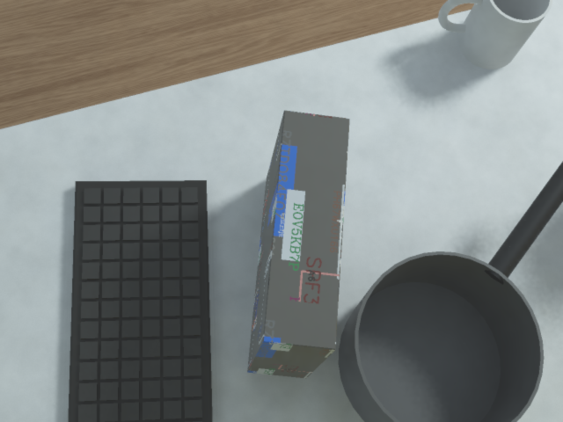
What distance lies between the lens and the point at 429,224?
33.92 inches

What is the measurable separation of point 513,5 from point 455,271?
328 mm

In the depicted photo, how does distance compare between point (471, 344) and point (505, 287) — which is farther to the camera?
point (471, 344)

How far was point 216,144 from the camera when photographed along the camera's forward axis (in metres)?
0.864

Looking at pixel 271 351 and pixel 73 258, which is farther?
pixel 73 258

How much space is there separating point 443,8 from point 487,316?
0.327 meters

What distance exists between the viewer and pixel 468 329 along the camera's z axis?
82.5 centimetres

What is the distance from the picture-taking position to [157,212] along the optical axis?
81.5 cm

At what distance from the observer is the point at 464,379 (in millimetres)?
807

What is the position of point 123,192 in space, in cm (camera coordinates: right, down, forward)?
(-15.6, -1.8, 81.7)

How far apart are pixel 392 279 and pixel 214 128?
246mm

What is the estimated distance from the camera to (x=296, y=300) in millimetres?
651

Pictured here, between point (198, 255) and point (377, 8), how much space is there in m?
1.236

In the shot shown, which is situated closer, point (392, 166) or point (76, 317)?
point (76, 317)

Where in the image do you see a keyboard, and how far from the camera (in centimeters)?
[140,303], 78.6 centimeters

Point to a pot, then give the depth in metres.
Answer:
(449, 334), 0.821 metres

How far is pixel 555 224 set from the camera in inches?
34.56

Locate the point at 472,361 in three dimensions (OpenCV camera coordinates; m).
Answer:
(0.189, 0.149, 0.814)

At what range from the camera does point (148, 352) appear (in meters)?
0.769
